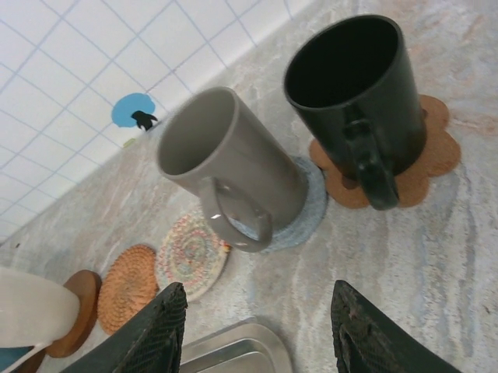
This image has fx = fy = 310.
Which side of the black cup at pixel (355, 102) is the inner side, facing the grey cup at pixel (234, 167), in the image, right or left?
left
To correct an aim that landed on the grey cup at pixel (234, 167) when the black cup at pixel (355, 102) was the target, which way in the image should it move, left or right?
right
With y measured upward from the image's bottom edge, which of the black cup at pixel (355, 102) or the grey cup at pixel (234, 167) comes first when sorting by y descending?
the black cup
